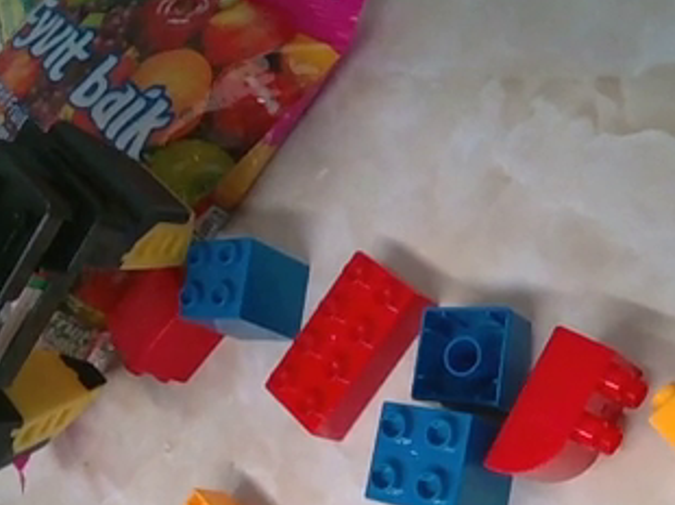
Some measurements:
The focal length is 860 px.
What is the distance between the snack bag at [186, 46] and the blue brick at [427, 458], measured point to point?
21.2 cm
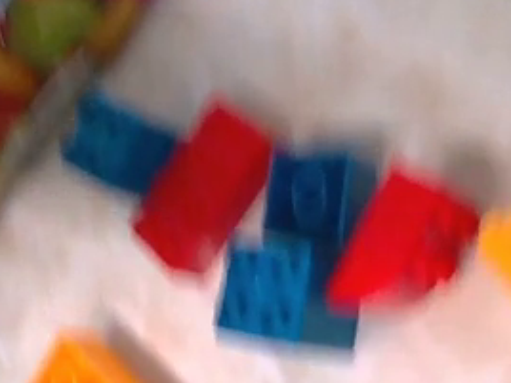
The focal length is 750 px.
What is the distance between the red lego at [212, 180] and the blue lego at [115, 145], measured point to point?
3.9 cm
